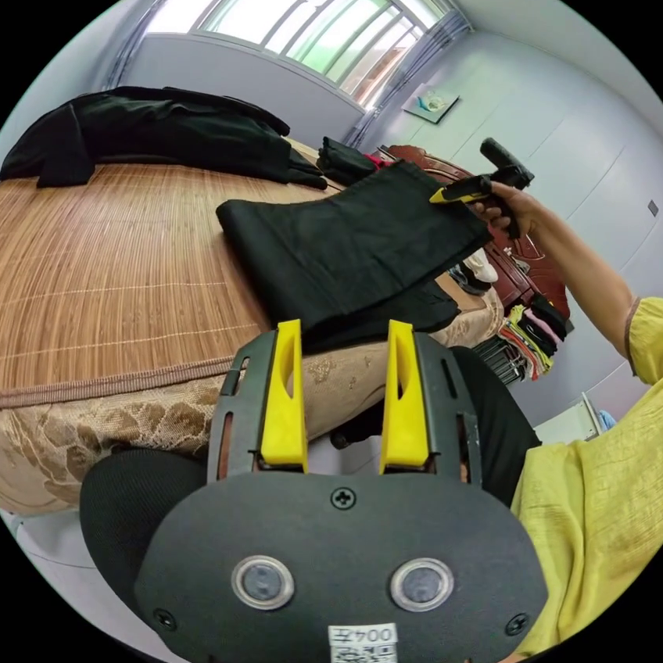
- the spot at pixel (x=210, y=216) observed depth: 15 in
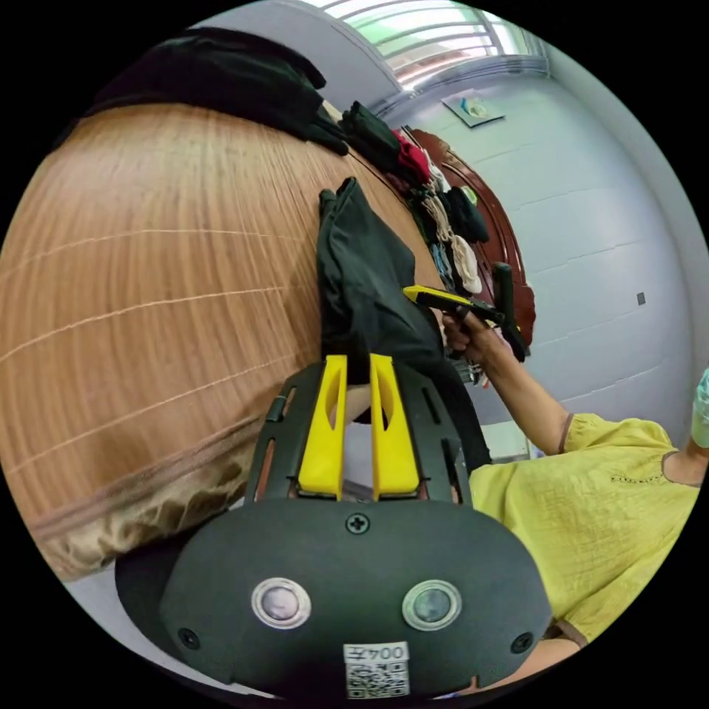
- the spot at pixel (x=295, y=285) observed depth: 11 in
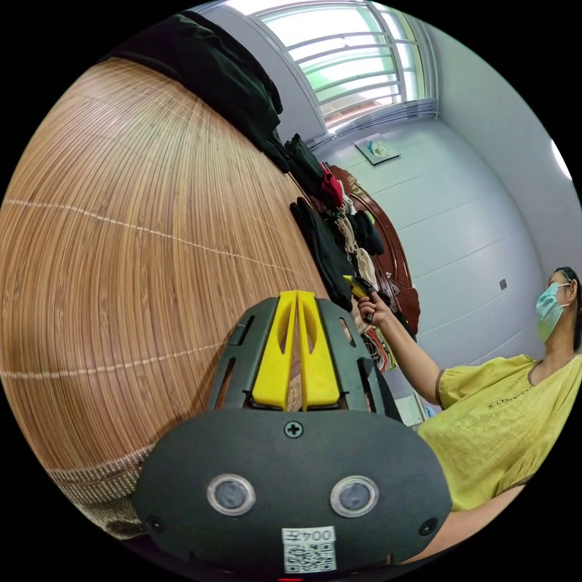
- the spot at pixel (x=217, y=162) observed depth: 9 in
